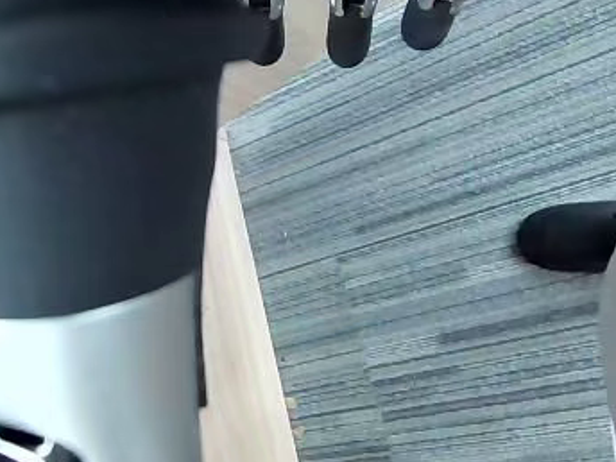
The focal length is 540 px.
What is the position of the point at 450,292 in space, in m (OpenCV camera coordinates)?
(0.156, 0.067, 0.619)

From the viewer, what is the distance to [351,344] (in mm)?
663

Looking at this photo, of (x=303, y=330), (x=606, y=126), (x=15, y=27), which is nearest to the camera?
(x=15, y=27)

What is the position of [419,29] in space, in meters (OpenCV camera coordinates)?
(0.036, -0.066, 0.174)

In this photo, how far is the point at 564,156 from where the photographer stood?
575 millimetres

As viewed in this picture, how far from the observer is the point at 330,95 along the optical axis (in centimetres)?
68.8

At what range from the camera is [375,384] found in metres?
0.650

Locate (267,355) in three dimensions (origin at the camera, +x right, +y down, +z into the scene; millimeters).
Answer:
(-52, 155, 691)

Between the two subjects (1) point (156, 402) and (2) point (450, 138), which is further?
(2) point (450, 138)

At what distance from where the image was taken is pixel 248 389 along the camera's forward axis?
25.94 inches

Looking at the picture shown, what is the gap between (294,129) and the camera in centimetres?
70.8

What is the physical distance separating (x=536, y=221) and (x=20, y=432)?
0.579m

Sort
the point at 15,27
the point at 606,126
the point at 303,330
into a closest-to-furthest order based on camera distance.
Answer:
1. the point at 15,27
2. the point at 606,126
3. the point at 303,330

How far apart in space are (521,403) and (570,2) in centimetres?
42.2

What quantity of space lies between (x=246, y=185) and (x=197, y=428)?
0.670m

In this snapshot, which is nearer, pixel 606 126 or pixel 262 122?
pixel 606 126

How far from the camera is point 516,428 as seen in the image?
1.929 feet

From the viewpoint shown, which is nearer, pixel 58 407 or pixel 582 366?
pixel 58 407

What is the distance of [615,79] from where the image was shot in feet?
1.833

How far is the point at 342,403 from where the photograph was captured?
26.16 inches

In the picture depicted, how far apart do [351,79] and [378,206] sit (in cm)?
16.7

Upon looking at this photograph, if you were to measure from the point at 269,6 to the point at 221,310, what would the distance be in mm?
560

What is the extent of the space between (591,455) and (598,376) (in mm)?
75
